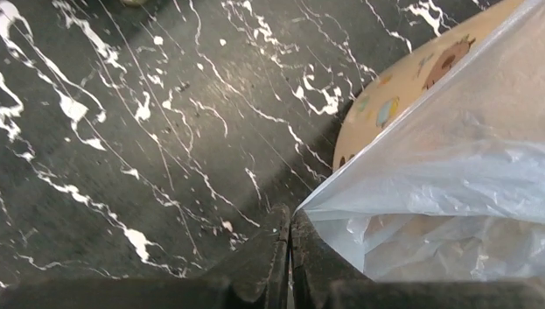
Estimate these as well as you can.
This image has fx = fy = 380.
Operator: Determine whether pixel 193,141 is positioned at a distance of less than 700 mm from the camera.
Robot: yes
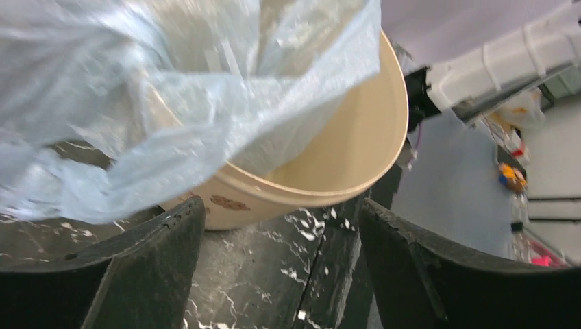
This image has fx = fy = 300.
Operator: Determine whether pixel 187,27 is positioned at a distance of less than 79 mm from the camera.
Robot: no
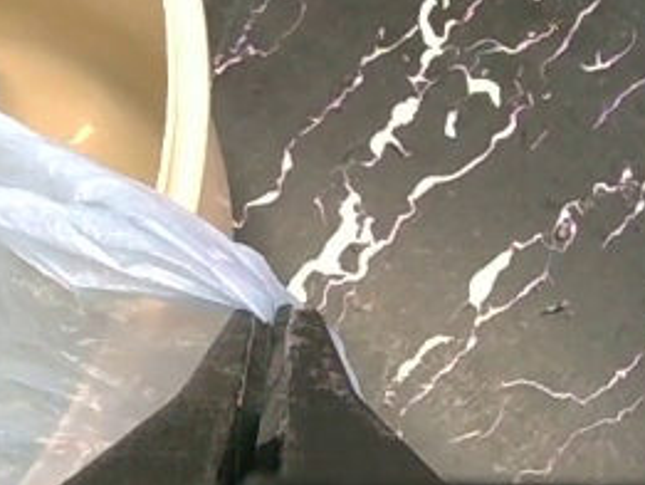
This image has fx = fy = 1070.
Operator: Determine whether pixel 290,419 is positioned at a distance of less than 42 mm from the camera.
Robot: no
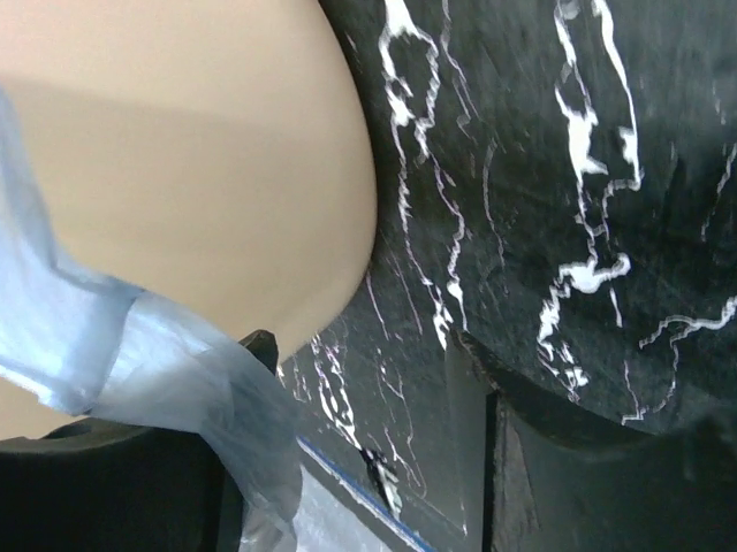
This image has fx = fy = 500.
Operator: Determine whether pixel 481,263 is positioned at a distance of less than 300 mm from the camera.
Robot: yes
